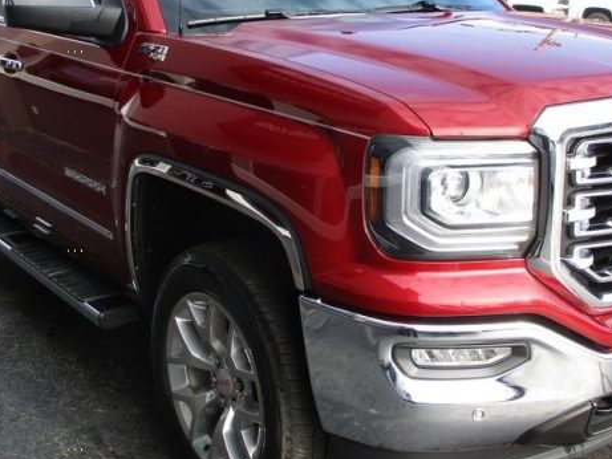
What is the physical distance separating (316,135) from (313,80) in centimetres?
17

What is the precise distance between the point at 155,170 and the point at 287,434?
97cm

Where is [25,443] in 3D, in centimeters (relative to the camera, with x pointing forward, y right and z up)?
(348, -106, -81)

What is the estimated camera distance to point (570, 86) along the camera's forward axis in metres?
2.33

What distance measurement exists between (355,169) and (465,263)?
1.19ft

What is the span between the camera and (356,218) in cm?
226

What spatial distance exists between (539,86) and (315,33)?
3.01ft

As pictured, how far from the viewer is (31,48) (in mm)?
3846

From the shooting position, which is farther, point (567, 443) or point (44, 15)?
point (44, 15)

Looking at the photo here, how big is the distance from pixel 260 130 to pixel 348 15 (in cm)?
112

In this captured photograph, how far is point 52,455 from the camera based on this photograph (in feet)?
11.2

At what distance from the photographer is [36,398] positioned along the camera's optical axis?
3.84 meters

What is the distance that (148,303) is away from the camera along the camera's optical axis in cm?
335

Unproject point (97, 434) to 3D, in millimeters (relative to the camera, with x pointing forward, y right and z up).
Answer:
(3556, -805, -792)

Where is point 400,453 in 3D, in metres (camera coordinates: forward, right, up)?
(2.30, 0.24, -0.56)

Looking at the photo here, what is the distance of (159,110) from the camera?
296 centimetres

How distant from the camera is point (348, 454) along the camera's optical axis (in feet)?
7.97

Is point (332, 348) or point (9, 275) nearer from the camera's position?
point (332, 348)

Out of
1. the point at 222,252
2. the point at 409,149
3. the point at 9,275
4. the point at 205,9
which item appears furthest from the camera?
the point at 9,275

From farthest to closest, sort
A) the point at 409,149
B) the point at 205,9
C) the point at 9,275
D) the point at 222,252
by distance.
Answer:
the point at 9,275 → the point at 205,9 → the point at 222,252 → the point at 409,149

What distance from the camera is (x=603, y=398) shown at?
234 cm

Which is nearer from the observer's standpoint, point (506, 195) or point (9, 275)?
point (506, 195)

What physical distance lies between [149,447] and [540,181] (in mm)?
1949
